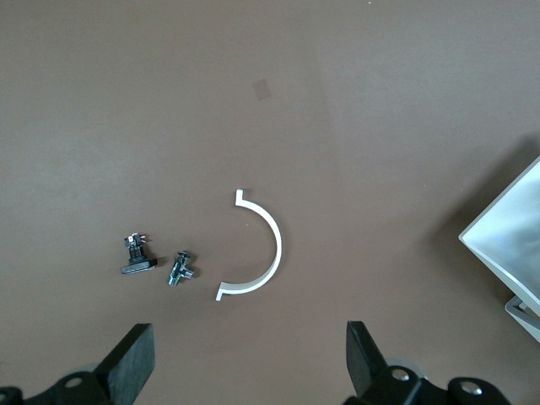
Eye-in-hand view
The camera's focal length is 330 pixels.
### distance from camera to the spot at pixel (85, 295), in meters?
0.584m from the camera.

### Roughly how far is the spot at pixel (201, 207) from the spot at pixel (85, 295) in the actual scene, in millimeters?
roughly 268mm

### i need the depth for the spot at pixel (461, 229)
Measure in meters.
0.561m, roughly.

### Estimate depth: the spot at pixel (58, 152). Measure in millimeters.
The spot at pixel (58, 152) sits about 550mm away.

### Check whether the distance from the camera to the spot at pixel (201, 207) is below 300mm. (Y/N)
N.

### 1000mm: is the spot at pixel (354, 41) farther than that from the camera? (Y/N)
N.

